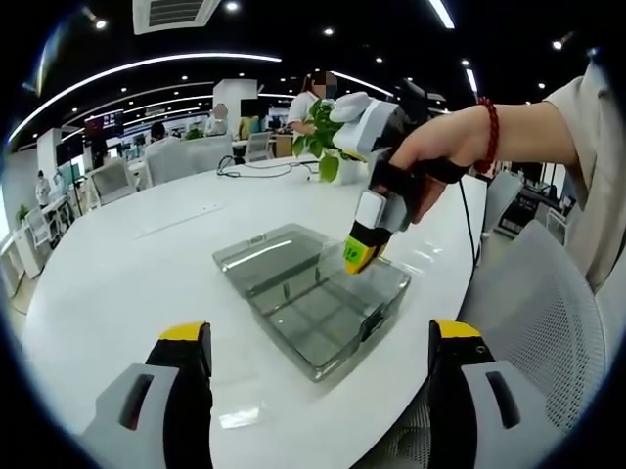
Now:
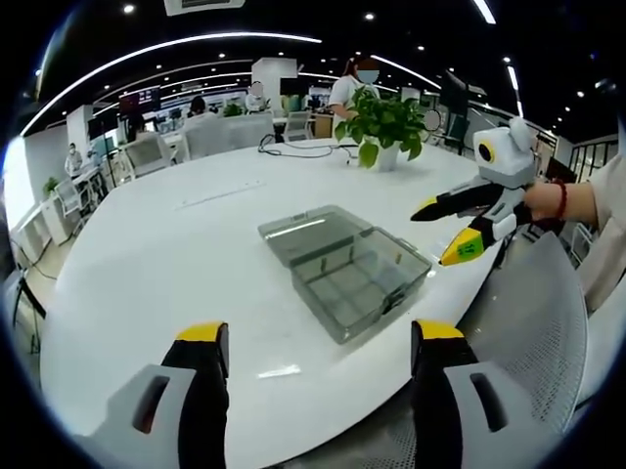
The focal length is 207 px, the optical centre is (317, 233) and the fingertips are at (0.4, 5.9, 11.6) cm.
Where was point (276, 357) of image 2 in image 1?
[241, 403]
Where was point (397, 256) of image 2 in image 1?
[370, 272]
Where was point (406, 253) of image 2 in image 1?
[379, 268]
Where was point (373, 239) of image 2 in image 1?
[340, 257]
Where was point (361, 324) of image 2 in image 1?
[338, 357]
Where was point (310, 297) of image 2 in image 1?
[273, 332]
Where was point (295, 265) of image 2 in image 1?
[254, 295]
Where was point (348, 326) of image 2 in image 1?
[319, 365]
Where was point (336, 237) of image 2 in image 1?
[300, 259]
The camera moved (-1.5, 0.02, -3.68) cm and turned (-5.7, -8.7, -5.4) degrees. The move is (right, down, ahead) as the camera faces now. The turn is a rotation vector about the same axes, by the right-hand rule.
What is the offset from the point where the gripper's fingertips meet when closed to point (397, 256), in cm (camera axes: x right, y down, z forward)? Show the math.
Same point in image 1: (370, 272)
Lens distortion: small
Without the rotation = (370, 272) rotated by (5.7, 8.7, 5.4) degrees = (401, 259)
Parallax in x = 401 - 397 = 4 px, too small to triangulate
Depth ≈ 29.6 cm
Right of the camera ≈ 12.1 cm
Down from the camera ≈ 3.4 cm
From the fingertips = (right, down, depth) - fingertips = (12.1, 3.4, 29.6) - (0.4, 5.9, 11.6) = (11.7, -2.5, 18.0) cm
Would the fingertips close on that exact spot? no
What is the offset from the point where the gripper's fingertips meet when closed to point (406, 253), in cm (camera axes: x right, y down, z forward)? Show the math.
Same point in image 1: (379, 268)
Lens distortion: small
Without the rotation = (379, 268) rotated by (5.7, 8.7, 5.4) degrees = (411, 256)
Parallax in x = 411 - 406 = 5 px, too small to triangulate
Depth ≈ 28.0 cm
Right of the camera ≈ 12.9 cm
Down from the camera ≈ 2.9 cm
From the fingertips = (right, down, depth) - fingertips = (12.9, 2.9, 28.0) - (0.4, 5.9, 11.6) = (12.5, -3.0, 16.4) cm
Would the fingertips close on that exact spot? no
